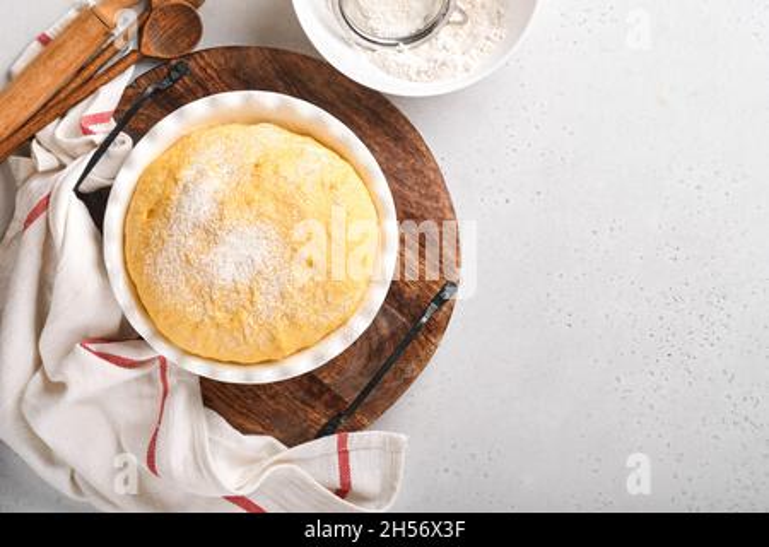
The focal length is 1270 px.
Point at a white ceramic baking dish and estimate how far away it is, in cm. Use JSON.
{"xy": [252, 115], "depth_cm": 120.2}
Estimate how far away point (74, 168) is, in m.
1.21
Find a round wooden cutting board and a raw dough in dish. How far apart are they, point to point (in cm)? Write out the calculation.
Round wooden cutting board: at (410, 202), depth ≈ 124.1 cm
Raw dough in dish: at (250, 243), depth ≈ 114.3 cm
Gap in the image plane ≈ 15.2 cm
Depth gap = 124.1 - 114.3 = 9.8 cm
Straight-line distance = sqrt(gap in the image plane^2 + depth gap^2) = sqrt(15.2^2 + 9.8^2) = 18.1 cm
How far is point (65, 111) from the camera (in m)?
1.24
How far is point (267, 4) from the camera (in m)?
1.29
